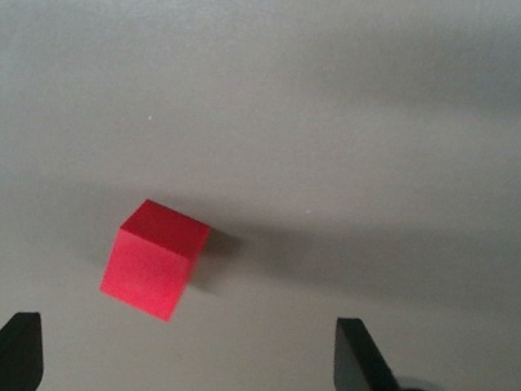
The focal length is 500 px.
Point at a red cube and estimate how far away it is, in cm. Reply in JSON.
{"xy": [153, 259], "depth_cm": 22.2}
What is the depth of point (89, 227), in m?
0.260
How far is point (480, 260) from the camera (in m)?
0.219
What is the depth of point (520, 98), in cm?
19.8
